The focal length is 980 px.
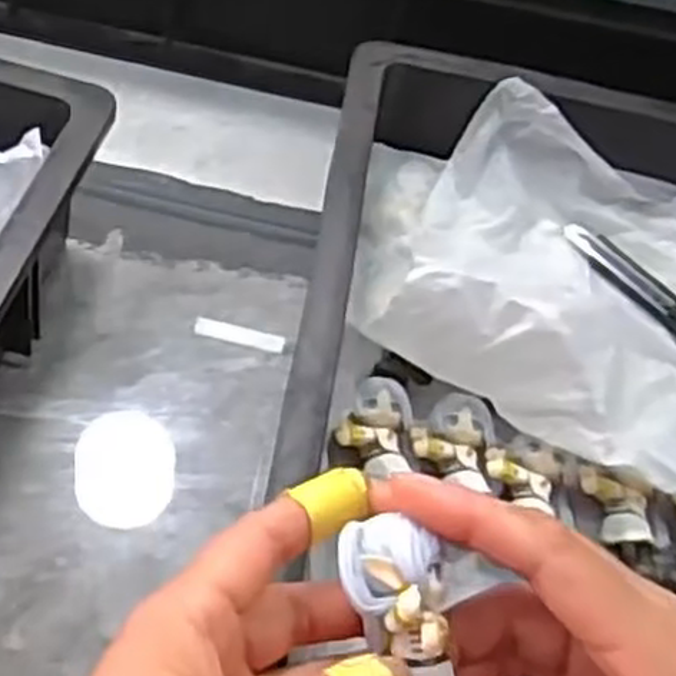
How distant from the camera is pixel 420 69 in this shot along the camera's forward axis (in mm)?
497

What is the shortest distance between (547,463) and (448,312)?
8.2 centimetres

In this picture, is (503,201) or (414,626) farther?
(503,201)

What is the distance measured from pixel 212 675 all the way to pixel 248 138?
0.377 m

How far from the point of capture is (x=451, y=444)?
17.63 inches

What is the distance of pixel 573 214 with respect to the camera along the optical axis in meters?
0.533

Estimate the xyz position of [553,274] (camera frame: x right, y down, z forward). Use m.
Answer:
(0.108, -0.034, 0.518)

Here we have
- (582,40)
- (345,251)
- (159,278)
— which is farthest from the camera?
(582,40)

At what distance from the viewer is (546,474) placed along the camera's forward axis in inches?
17.75

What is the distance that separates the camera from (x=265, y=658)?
29.3 centimetres

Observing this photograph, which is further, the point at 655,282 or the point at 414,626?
the point at 655,282

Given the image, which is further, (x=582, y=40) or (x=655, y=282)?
(x=582, y=40)

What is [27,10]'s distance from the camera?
0.581 m

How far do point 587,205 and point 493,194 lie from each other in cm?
5.1

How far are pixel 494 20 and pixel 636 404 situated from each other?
235 millimetres

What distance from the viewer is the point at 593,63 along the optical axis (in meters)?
0.576

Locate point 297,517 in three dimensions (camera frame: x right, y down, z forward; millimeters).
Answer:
(-13, 51, 295)

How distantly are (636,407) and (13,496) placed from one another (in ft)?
0.909

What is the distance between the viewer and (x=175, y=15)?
22.23 inches

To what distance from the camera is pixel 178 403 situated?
1.529ft

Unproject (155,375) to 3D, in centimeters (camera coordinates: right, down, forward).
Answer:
(-8.8, 1.8, 47.3)

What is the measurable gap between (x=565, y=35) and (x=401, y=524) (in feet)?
1.227

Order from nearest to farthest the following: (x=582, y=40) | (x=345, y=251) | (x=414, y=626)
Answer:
(x=414, y=626) → (x=345, y=251) → (x=582, y=40)
